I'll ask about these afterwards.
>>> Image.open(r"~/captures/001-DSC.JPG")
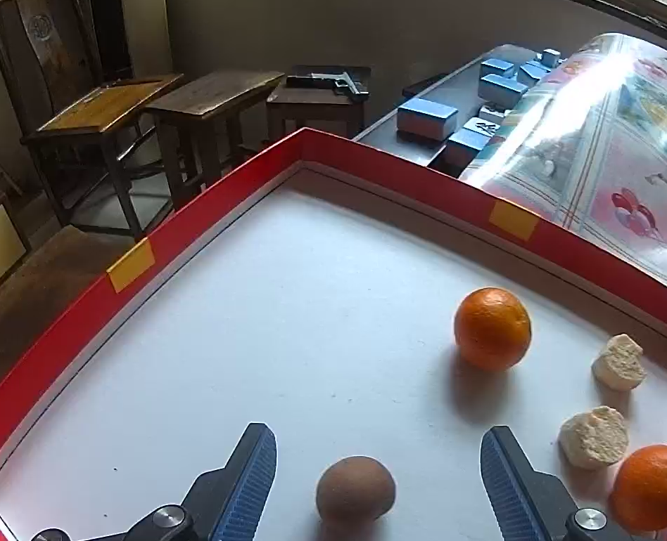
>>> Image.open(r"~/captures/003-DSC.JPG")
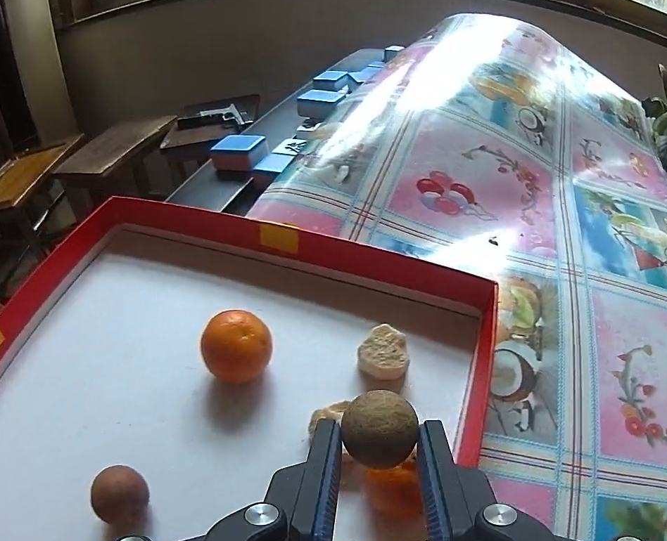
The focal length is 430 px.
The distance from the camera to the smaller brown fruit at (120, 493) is 13.8 cm.
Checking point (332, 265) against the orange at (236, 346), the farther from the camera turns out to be point (332, 265).
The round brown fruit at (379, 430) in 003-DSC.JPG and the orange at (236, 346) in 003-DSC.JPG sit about 9.3 cm from each other.
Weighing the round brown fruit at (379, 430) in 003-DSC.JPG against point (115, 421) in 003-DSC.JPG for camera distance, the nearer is the round brown fruit at (379, 430) in 003-DSC.JPG.
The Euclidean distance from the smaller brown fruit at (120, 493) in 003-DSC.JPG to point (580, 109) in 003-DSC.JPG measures 54.8 cm.
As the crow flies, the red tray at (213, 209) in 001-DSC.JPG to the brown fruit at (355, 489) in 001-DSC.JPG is 15.3 cm.
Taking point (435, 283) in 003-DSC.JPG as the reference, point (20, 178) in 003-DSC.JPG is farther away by 87.1 cm.
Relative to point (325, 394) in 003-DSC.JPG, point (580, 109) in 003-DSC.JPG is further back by 23.3 cm.
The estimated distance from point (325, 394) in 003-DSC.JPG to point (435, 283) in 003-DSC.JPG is 8.5 cm.
